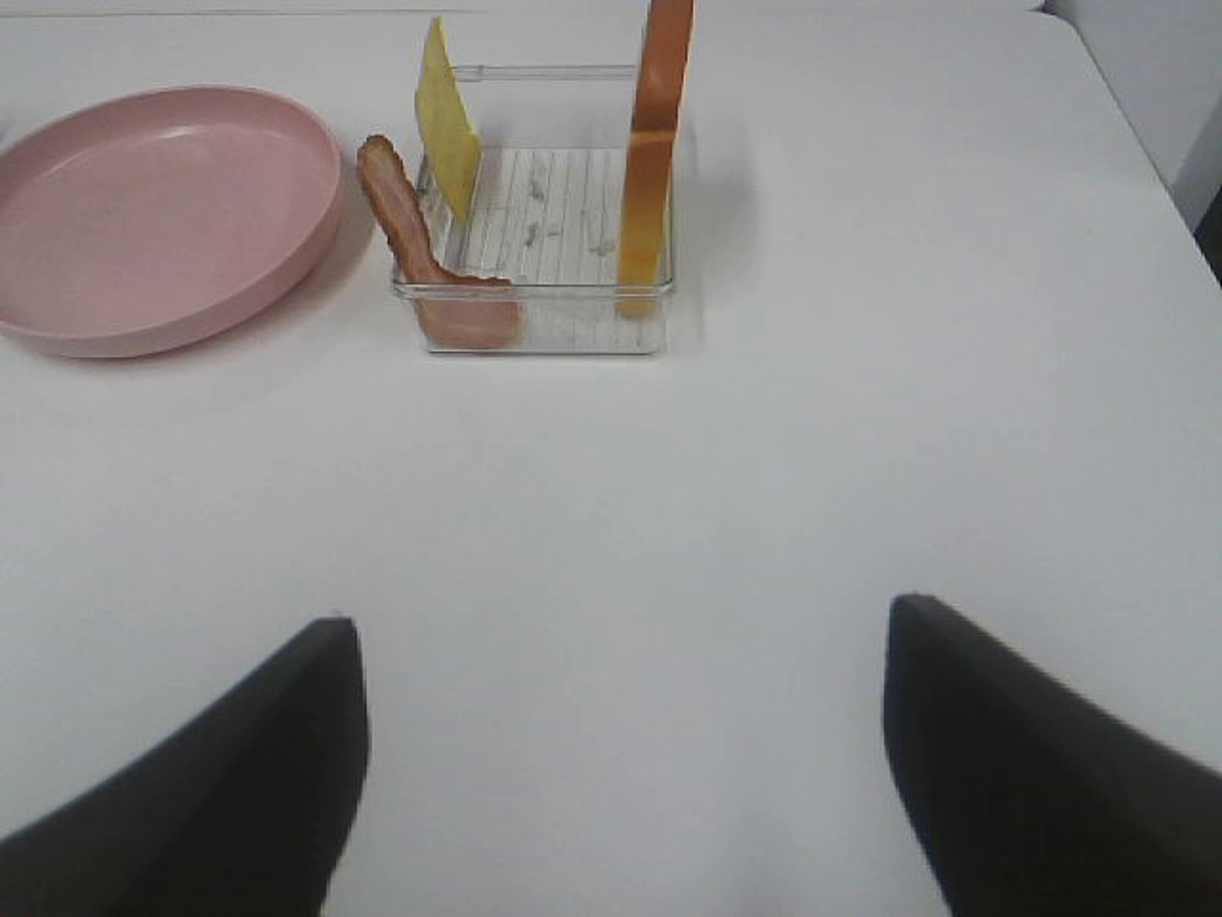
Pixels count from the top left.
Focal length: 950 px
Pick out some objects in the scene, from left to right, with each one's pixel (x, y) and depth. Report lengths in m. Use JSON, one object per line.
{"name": "pink plate", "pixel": [159, 220], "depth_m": 0.529}
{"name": "orange and brown bar", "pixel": [661, 73], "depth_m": 0.402}

